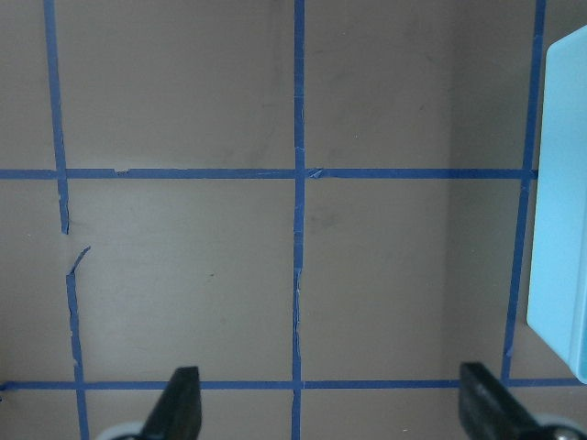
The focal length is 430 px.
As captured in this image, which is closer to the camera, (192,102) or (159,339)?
(192,102)

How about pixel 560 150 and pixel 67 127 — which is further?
pixel 67 127

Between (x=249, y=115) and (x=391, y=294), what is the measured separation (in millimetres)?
243

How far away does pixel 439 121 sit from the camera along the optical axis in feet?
1.426

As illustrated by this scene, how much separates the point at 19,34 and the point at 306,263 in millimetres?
367

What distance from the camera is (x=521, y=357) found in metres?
0.483

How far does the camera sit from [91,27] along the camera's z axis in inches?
16.31

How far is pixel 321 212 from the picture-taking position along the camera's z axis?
0.450 m

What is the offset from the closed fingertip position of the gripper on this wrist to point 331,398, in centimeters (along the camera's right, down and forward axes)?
(3.0, 14.8, 33.1)

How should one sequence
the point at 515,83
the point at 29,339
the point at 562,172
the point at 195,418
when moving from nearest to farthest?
the point at 195,418
the point at 562,172
the point at 515,83
the point at 29,339

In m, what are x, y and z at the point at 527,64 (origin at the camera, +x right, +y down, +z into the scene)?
(0.233, -0.156, 0.425)

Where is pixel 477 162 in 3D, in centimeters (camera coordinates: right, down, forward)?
(18.9, -6.0, 44.3)

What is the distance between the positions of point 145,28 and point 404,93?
0.864ft

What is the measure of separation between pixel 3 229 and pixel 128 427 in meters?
0.263

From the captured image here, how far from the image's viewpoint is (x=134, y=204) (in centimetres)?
44.7

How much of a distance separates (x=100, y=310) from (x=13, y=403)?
160 mm

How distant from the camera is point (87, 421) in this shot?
1.617ft

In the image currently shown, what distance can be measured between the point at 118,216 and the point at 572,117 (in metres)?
0.450

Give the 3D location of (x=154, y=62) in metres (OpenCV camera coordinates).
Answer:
(-0.139, -0.156, 0.421)

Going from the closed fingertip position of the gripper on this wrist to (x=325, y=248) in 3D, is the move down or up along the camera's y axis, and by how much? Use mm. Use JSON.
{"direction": "up", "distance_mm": 27}

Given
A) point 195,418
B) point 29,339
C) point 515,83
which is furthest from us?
point 29,339

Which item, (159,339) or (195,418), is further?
(159,339)

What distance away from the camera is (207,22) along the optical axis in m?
0.415

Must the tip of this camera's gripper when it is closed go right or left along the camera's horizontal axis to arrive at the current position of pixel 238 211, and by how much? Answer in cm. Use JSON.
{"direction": "left", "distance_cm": 7.2}

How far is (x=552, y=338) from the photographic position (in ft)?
1.374

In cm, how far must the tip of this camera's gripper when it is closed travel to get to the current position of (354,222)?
30.2

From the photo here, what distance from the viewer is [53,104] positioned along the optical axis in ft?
1.402
